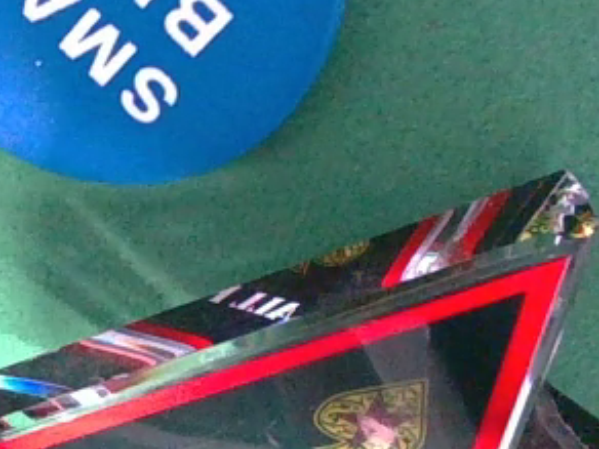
<question>What's the z-distance of the spot at pixel <83, 203> from the camera? Reply in plain English.</question>
<answer>From where the picture was taken, the spot at pixel <83, 203> is about 93 millimetres away.</answer>
<question>What's the range from the camera to the spot at pixel <208, 226>? Reply in plain English.</question>
<answer>In this image, the depth of the spot at pixel <208, 226> is roughly 92 millimetres.</answer>
<question>Depth of the spot at pixel <128, 62> from the viewer? Reply in plain English.</question>
<answer>The range from the camera to the spot at pixel <128, 62> is 78 millimetres.</answer>
<question>What distance is the spot at pixel <388, 132> from the camera at? Reply in plain English.</question>
<answer>The depth at the spot at pixel <388, 132> is 82 millimetres.</answer>
<question>How far does the camera sit from the spot at pixel <132, 294>? Reply in plain English.</question>
<answer>The depth of the spot at pixel <132, 294> is 99 millimetres.</answer>
<question>So how far is the spot at pixel <132, 294> from the spot at pixel <128, 62>? Reply in plain English.</question>
<answer>The estimated distance from the spot at pixel <128, 62> to the spot at pixel <132, 294> is 33 millimetres.</answer>
<question>How far back from the lens is the spot at pixel <318, 271>? Reply in plain English.</question>
<answer>The image puts the spot at pixel <318, 271> at a depth of 85 millimetres.</answer>
